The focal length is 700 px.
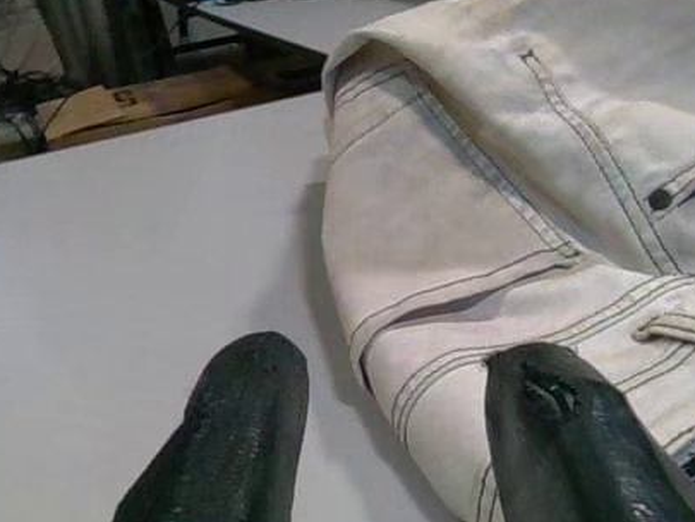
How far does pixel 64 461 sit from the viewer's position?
0.277 metres

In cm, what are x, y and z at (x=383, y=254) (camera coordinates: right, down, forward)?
(1.6, -0.2, 31.2)

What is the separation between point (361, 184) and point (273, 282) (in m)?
0.086

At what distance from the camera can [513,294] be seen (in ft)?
0.913

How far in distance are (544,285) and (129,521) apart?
0.782 feet

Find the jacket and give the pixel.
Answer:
(610, 163)

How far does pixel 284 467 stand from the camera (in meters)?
0.074

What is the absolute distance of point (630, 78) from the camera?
1.032 ft

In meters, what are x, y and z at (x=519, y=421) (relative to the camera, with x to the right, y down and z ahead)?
(0.021, 0.020, 0.084)

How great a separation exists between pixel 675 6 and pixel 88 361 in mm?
318

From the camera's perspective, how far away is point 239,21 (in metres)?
1.125

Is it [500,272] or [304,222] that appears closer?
[500,272]

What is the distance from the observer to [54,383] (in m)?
0.325

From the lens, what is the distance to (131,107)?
132.9 centimetres

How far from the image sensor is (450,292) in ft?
0.919

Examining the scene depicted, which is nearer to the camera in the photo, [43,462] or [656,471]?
[656,471]

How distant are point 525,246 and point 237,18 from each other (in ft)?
3.210

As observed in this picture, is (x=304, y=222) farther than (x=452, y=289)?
Yes
